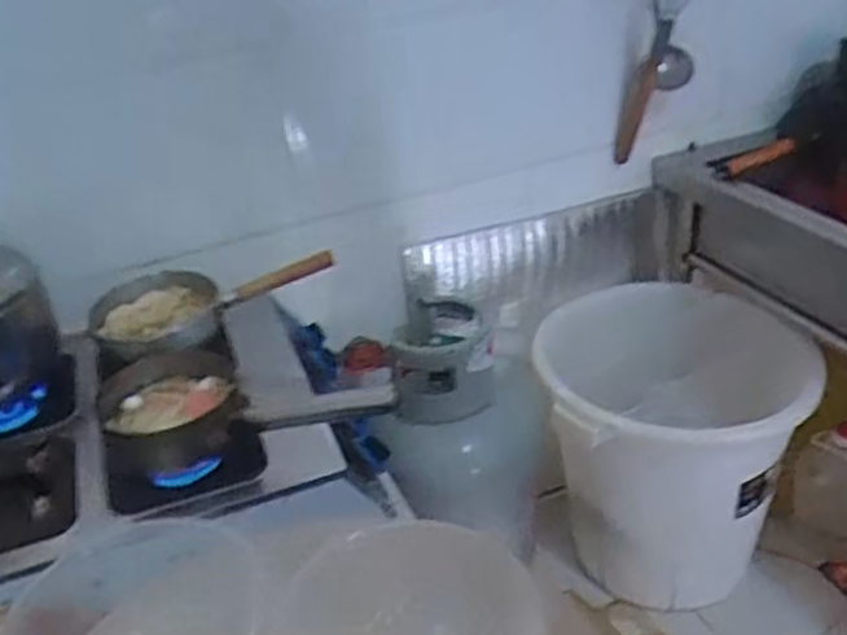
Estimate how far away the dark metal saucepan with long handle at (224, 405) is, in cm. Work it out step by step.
Endpoints: (140, 475), (391, 399)
Actual size ~ 31.2 cm
Size in pixels = sqrt((391 - 140)**2 + (475 - 399)**2) = 262 px
Focal length ~ 820 px
Distance from the camera = focal length * actual size / size in pixels = 820 * 31.2 / 262 = 97.6 cm
